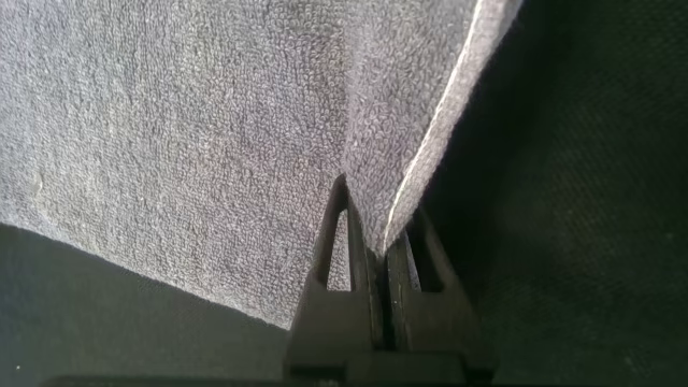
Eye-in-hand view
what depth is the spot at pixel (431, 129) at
It's 8.5 centimeters away.
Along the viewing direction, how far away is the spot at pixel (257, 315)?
It's roughly 16.1 centimeters from the lens.
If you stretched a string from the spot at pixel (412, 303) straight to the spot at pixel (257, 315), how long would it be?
Close to 10.3 centimeters.
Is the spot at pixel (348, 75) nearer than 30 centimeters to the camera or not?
Yes
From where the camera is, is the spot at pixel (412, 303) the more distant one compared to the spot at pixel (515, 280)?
No
